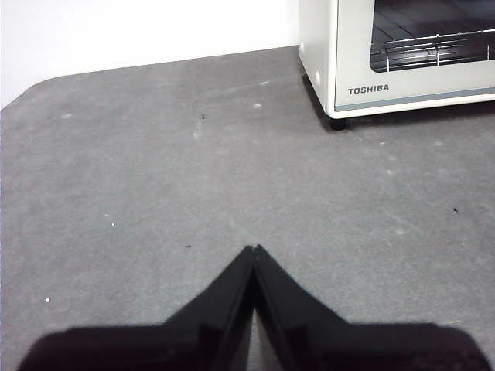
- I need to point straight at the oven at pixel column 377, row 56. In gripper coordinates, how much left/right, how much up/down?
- Right 11.8 centimetres, up 6.9 centimetres.
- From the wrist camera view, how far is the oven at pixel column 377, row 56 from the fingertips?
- Approximately 29.2 centimetres.
